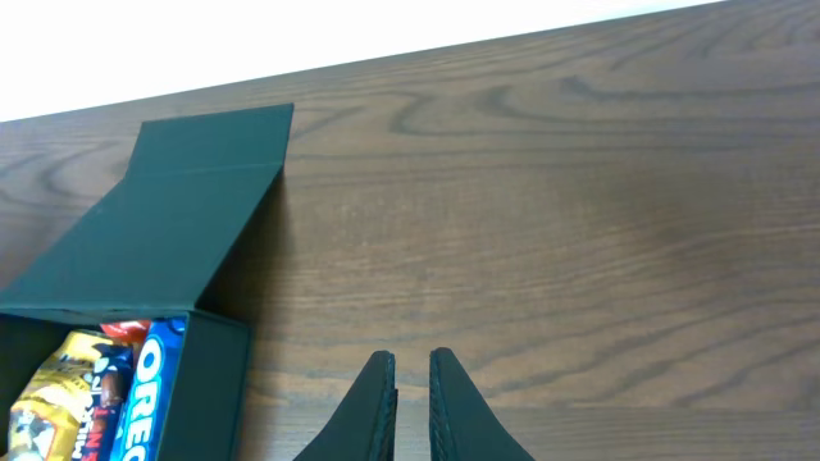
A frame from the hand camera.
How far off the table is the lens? 13.1 in
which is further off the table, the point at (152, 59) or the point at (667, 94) the point at (152, 59)
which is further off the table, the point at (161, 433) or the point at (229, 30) the point at (161, 433)
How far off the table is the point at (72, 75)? 1.6 in
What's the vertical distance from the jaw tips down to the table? 9.2 in
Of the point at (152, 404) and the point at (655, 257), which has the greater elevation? the point at (152, 404)
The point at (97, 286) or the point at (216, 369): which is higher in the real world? the point at (97, 286)
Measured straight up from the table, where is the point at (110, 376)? 2.6 in
